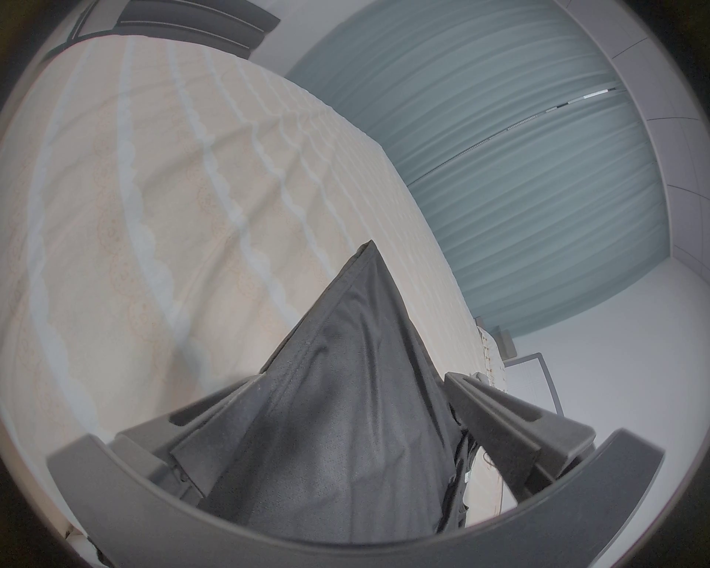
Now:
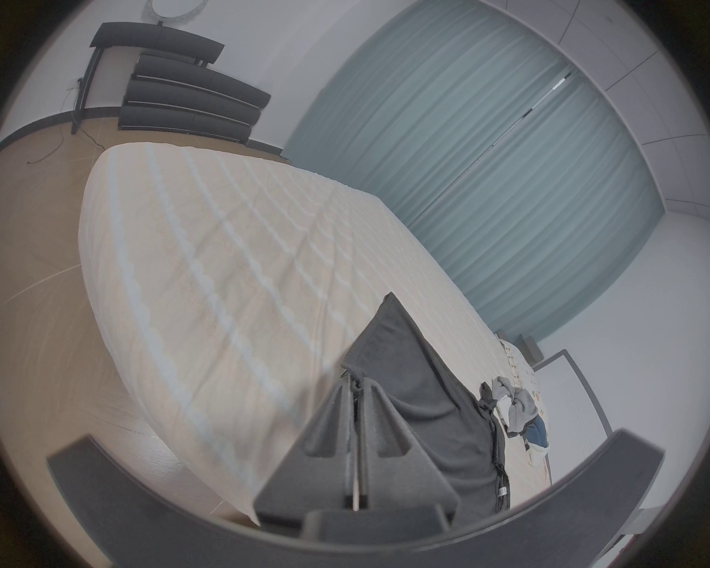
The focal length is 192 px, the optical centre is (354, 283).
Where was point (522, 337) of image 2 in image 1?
[499, 329]
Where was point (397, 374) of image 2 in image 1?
[356, 379]
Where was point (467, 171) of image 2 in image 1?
[485, 142]
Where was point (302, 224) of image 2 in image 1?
[253, 119]
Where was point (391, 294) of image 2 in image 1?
[371, 244]
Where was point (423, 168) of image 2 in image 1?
[437, 126]
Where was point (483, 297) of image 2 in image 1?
[473, 280]
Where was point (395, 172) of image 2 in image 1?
[405, 123]
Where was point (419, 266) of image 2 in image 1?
[413, 226]
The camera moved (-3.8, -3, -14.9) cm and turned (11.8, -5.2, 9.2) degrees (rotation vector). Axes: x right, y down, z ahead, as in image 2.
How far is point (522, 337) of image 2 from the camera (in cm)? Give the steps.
Same point in image 1: (499, 329)
Lens distortion: too large to triangulate
Depth by eye ≈ 147.9 cm
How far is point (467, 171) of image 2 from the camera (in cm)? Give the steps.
Same point in image 1: (485, 142)
Lens distortion: too large to triangulate
Depth by eye ≈ 124.9 cm
